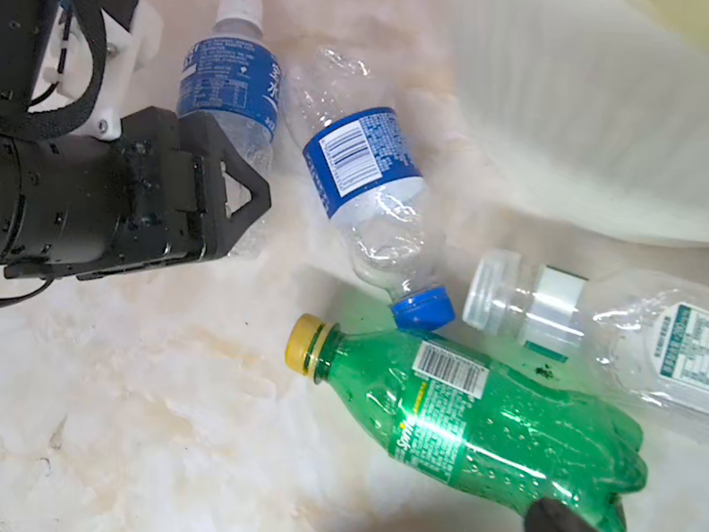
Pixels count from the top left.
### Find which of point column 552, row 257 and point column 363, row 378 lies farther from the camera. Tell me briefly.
I think point column 552, row 257.

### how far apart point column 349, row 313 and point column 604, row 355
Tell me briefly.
My estimate is 130 millimetres.

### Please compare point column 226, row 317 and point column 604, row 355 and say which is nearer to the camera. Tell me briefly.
Point column 604, row 355 is nearer.

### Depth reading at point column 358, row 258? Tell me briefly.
Approximately 334 millimetres.

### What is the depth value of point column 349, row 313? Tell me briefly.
369 millimetres from the camera.

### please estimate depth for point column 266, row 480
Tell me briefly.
356 millimetres from the camera.

